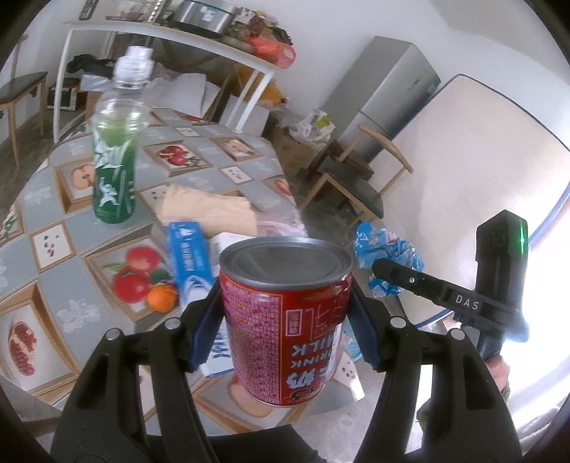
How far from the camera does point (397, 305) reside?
135.9cm

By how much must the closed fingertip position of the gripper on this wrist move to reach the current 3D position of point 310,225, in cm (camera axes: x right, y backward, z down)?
(15.7, -129.7, -4.5)

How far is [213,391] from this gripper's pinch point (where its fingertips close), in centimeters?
17.5

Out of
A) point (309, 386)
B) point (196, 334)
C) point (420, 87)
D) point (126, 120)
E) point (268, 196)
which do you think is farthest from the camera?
point (420, 87)

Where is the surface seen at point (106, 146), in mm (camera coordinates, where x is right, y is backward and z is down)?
(-187, -159, -83)

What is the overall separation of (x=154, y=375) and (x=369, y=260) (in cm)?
17.9

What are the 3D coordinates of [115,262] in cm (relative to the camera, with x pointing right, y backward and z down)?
(-21.8, -21.5, 4.6)

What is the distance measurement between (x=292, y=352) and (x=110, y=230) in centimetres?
29.7

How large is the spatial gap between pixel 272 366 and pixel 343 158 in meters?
1.416

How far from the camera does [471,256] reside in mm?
1024

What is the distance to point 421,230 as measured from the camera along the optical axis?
1378 millimetres

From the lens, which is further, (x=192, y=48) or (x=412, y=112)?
(x=412, y=112)

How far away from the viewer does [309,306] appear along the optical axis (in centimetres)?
7.8

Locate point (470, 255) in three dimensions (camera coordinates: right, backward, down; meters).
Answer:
(1.190, -1.036, 0.189)

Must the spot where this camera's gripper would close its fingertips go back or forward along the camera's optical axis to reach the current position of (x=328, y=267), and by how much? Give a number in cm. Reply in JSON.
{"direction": "back", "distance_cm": 3.8}

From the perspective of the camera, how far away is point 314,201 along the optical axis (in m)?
1.686

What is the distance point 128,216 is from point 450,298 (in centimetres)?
36.5

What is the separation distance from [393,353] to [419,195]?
1.725 meters

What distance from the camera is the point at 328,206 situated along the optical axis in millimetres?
1755

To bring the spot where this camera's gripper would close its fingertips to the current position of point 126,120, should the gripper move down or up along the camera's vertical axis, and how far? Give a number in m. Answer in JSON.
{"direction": "up", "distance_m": 0.142}

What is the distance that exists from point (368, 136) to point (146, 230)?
6.669 ft

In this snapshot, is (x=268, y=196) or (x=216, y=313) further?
(x=268, y=196)

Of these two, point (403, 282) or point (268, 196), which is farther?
point (268, 196)

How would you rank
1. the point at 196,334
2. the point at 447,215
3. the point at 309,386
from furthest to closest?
the point at 447,215
the point at 309,386
the point at 196,334

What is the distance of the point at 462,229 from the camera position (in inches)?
43.92

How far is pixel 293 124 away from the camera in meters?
1.670

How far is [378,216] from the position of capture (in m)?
1.080
